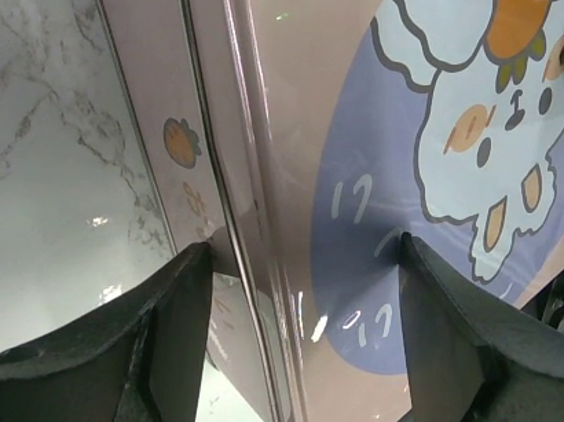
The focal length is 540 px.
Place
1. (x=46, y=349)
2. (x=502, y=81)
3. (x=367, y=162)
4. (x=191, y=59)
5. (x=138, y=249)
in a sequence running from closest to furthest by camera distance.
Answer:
(x=46, y=349), (x=191, y=59), (x=367, y=162), (x=502, y=81), (x=138, y=249)

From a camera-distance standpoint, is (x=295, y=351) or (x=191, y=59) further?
(x=295, y=351)

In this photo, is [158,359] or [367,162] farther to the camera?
[367,162]

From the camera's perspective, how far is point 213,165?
114 millimetres

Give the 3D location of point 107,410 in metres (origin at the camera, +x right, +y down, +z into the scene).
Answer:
(-0.023, 0.026, 0.073)

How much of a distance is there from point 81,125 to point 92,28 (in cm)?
2.5

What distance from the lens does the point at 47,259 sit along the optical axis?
150 mm

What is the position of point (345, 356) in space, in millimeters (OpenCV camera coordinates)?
(18, 40, 149)

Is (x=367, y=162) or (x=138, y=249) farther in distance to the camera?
(x=138, y=249)

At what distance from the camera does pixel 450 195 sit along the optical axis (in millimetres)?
149

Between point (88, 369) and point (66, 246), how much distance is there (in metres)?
0.091

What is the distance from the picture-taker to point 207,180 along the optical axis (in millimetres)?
121

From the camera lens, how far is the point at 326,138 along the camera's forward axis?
0.110 metres

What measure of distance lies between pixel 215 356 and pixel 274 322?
0.062 metres

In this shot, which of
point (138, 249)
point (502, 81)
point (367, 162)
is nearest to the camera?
point (367, 162)

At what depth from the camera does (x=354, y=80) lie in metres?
0.108

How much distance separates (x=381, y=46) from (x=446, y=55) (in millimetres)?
23

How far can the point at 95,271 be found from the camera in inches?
6.32

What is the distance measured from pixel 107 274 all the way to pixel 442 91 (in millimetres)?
108

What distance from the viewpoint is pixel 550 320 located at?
0.431 meters

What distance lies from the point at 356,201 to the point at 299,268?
0.021m

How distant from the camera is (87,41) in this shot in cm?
13.1

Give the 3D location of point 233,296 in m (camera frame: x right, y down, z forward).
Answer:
(-0.012, 0.022, 0.140)
